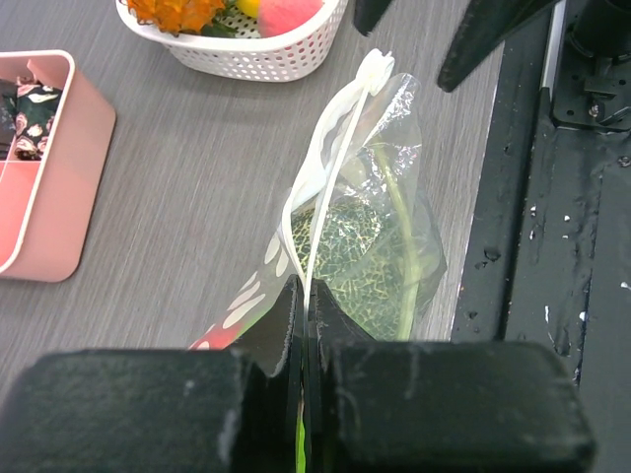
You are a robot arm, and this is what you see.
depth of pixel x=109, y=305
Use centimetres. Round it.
39 cm
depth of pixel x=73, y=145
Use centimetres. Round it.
39 cm
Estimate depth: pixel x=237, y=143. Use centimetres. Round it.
42 cm
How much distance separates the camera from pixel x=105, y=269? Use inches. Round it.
16 in
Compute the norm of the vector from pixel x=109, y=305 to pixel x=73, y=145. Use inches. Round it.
7 in
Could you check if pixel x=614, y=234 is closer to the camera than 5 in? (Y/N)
N
